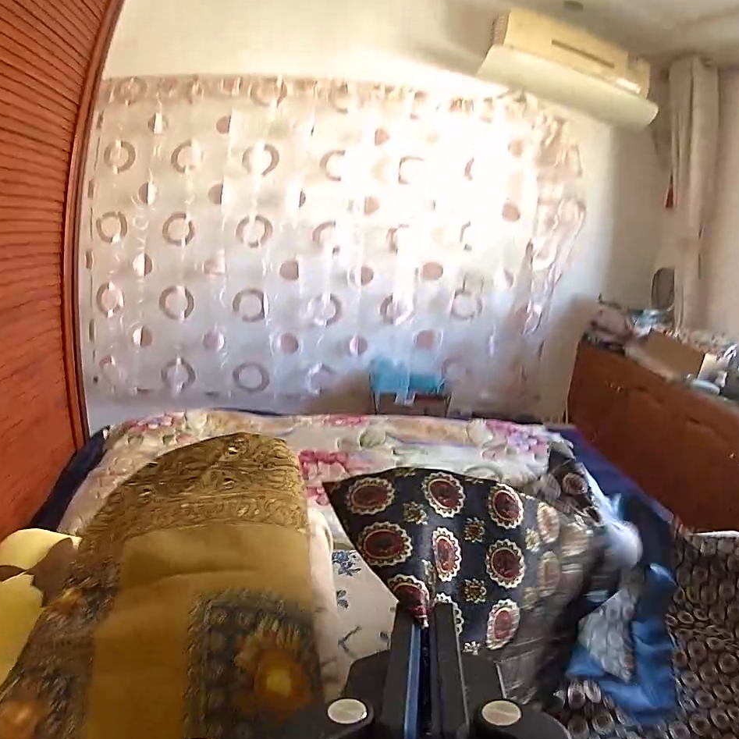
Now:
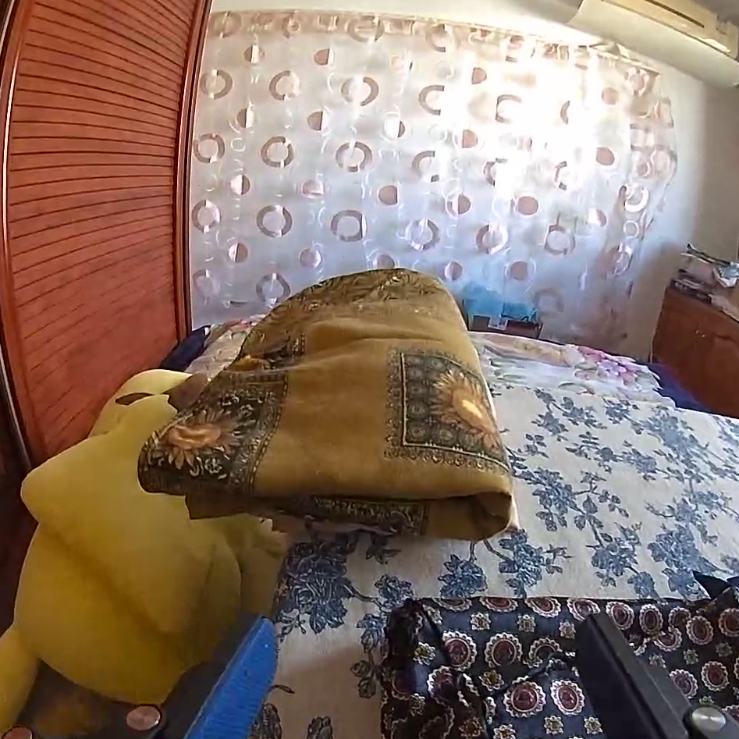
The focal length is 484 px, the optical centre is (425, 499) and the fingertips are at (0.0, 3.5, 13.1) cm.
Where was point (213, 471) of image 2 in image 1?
out of view
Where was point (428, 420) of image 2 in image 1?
[225, 714]
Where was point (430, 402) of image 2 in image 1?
[229, 687]
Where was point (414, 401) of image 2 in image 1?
[212, 687]
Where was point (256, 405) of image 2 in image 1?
[67, 680]
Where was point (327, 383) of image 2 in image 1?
[129, 657]
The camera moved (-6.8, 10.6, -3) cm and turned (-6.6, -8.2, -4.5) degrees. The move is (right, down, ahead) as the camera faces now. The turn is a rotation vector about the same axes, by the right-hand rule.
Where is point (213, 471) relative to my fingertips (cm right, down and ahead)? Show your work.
Same point in image 1: out of view, so can't triangulate
Depth ≈ 20.2 cm
Right of the camera ≈ -9.5 cm
Down from the camera ≈ -1.2 cm
From the fingertips = (right, down, depth) - fingertips = (-9.5, -1.2, 20.2) - (0.0, 3.5, 13.1) = (-9.5, -4.7, 7.1) cm
Between the fingers? no
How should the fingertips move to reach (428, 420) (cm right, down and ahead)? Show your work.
Same point in image 1: (225, 714)
Lens distortion: too large to triangulate
Depth ≈ 23.7 cm
Right of the camera = (x - centre x) × depth / focal length = (428 - 425) × 23.7 / 484 = 0.1 cm
Down from the camera = (y - centre y) × depth / focal length = (420 - 499) × 23.7 / 484 = -3.9 cm
From the fingertips = (right, down, depth) - fingertips = (0.1, -3.9, 23.7) - (0.0, 3.5, 13.1) = (0.1, -7.4, 10.6) cm
Between the fingers? no
